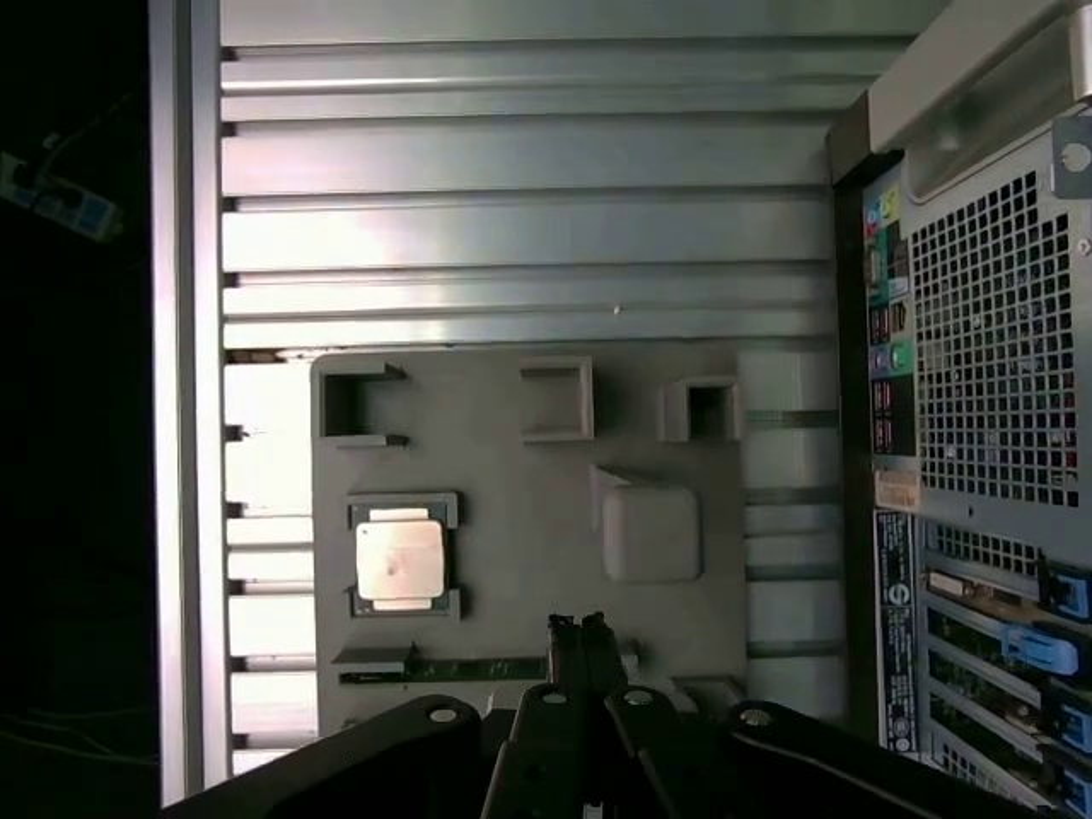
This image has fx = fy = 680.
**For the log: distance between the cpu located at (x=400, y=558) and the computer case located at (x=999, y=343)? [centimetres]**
26.5

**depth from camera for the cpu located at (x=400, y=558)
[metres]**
0.326

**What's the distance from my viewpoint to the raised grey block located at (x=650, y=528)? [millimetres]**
202

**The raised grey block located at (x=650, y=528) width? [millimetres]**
29

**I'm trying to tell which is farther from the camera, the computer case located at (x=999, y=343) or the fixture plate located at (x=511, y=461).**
fixture plate

